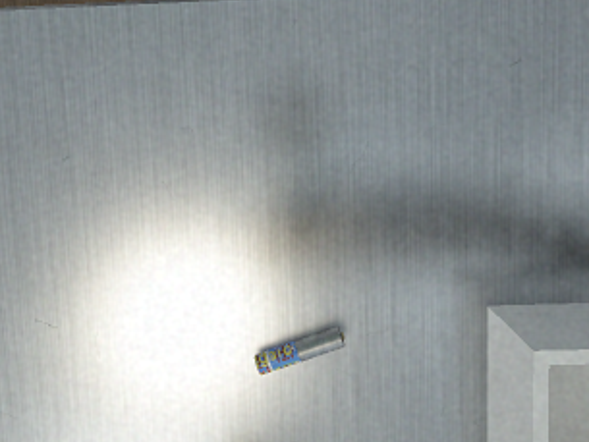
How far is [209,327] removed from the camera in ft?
1.058

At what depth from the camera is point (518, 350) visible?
0.912ft

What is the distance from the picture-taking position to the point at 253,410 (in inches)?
12.97

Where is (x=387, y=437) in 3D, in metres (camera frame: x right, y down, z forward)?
(0.047, 0.109, 0.332)

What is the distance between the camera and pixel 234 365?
326 mm

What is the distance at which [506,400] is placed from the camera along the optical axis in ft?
0.974

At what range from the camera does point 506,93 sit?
0.304 metres

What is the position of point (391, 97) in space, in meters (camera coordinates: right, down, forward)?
(0.046, -0.059, 0.304)

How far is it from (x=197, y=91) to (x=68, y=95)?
63 millimetres

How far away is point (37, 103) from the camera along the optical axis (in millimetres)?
304

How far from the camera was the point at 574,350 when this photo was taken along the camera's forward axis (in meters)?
0.260

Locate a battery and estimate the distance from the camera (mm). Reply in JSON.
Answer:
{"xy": [300, 350], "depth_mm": 314}

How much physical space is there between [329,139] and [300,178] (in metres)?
0.023
